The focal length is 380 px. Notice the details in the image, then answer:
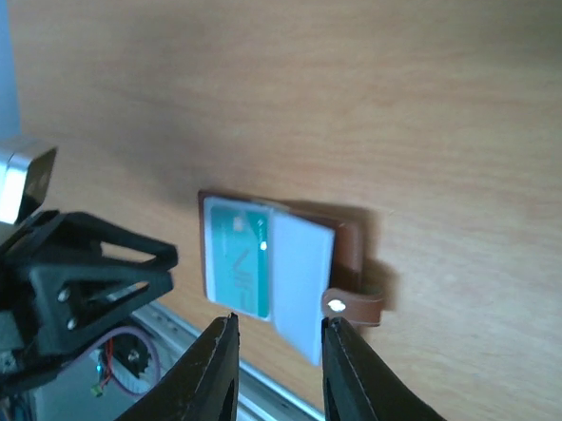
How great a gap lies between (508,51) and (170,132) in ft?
0.870

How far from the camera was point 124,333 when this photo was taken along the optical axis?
17.49 inches

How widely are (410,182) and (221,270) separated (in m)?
0.172

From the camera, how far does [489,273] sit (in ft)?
0.652

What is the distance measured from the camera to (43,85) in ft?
1.584

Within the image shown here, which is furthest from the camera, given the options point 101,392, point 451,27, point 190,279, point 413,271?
point 101,392

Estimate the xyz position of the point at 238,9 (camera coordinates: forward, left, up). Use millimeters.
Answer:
(264, 31, 145)

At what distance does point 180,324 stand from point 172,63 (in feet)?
0.891

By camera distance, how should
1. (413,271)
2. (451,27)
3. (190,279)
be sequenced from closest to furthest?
(451,27) < (413,271) < (190,279)

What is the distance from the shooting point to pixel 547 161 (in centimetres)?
17.3

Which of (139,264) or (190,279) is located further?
(190,279)

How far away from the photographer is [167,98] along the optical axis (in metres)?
0.332

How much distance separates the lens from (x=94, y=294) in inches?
9.40

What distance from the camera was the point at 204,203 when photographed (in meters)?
0.311

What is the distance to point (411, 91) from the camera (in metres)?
0.204

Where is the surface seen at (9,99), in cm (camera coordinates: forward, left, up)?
(58.4, 43.3, 17.8)

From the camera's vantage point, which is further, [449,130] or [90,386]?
[90,386]

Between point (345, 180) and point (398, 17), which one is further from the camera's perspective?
point (345, 180)

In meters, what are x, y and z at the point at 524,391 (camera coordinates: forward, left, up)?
(0.200, -0.130, -0.096)

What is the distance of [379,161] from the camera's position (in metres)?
0.223

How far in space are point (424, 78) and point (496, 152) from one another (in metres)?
0.053

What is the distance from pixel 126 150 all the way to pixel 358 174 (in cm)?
26.5

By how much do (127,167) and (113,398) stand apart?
1.154 ft
